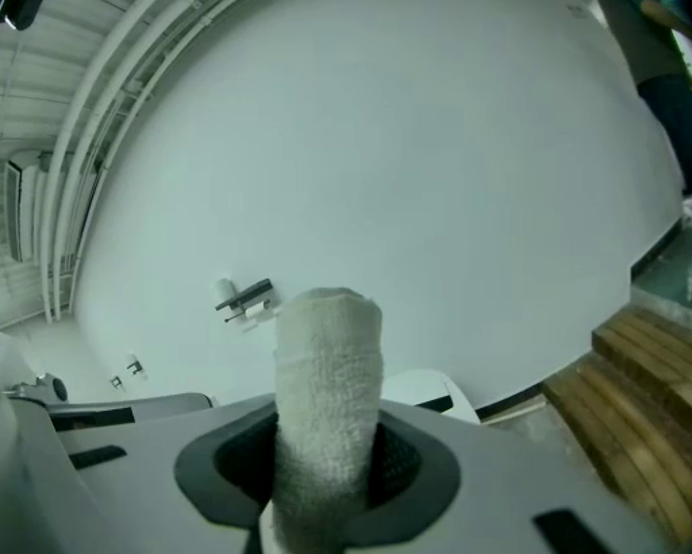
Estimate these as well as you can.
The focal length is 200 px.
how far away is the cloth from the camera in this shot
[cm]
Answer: 5.3 cm
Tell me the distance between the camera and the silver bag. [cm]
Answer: I don't see a silver bag.
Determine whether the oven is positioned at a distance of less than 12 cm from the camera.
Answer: I'd need a view that shows the oven, and this one doesn't.
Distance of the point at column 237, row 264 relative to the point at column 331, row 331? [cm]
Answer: 93.1 cm
